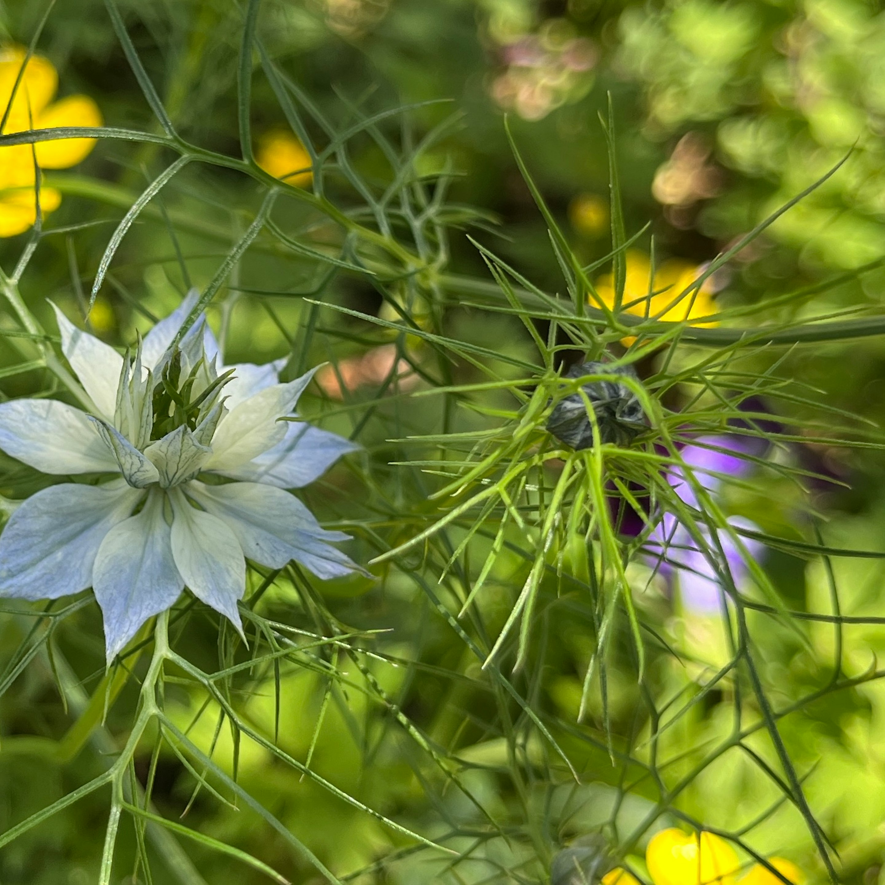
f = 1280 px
The camera sees the white nigella flower at [164, 483] at a depth of 13 centimetres.
The width of the white nigella flower at [164, 483] is 4 centimetres.
In camera coordinates, the veined petal at [56, 540] has a depth of 13 centimetres.
